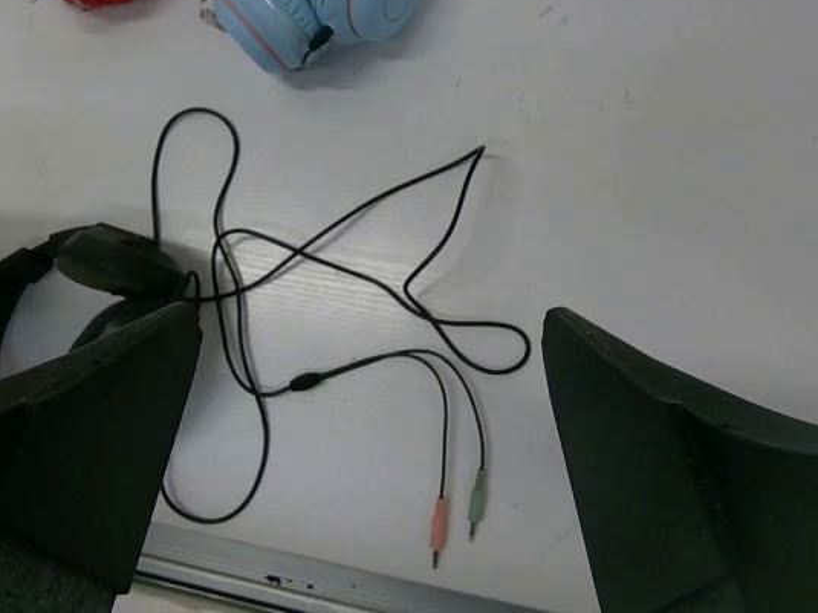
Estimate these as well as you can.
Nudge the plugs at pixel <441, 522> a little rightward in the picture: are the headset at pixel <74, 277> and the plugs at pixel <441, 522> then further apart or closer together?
further apart
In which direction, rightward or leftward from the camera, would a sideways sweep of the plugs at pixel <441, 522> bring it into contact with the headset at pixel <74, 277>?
leftward
